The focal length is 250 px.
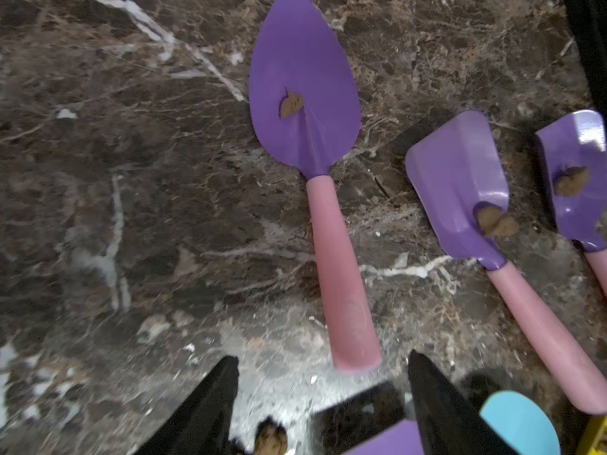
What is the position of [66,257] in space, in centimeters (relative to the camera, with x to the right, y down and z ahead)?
(-12.6, 1.5, 14.5)

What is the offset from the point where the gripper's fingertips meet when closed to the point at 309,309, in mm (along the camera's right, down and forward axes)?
(-2, 0, 65)

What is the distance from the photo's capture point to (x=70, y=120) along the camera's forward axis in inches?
5.92

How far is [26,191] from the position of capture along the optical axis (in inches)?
5.71

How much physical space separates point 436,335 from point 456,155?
11.7cm

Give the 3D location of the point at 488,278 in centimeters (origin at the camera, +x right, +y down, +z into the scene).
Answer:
(13.8, 3.5, 18.2)

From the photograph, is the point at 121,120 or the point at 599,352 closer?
the point at 121,120

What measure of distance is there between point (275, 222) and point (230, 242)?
1.16 inches

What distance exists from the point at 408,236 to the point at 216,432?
147 mm

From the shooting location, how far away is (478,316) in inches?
7.03

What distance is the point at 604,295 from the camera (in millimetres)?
196

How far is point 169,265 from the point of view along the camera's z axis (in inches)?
6.00

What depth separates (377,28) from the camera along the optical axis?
0.604ft

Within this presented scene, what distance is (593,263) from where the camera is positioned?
0.19m

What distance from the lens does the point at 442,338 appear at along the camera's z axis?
0.17 metres

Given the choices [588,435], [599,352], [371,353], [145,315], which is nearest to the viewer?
[371,353]

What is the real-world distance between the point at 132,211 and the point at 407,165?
162 mm

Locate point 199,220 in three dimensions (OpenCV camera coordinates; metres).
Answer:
(-0.061, -0.004, 0.156)

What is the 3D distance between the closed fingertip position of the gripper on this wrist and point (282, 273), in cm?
7.1

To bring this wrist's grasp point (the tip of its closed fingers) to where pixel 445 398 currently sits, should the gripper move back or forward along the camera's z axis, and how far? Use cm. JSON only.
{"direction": "back", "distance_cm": 2.7}

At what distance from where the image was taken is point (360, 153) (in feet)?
0.57

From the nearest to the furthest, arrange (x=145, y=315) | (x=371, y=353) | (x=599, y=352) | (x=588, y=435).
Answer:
(x=371, y=353) → (x=145, y=315) → (x=588, y=435) → (x=599, y=352)

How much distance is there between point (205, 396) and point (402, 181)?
16.1 centimetres

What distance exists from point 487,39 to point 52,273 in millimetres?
337

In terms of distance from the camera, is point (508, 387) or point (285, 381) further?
point (508, 387)

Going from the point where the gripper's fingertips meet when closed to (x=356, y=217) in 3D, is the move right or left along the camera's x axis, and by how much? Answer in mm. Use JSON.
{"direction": "right", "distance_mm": 30}

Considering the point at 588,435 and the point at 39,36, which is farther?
the point at 588,435
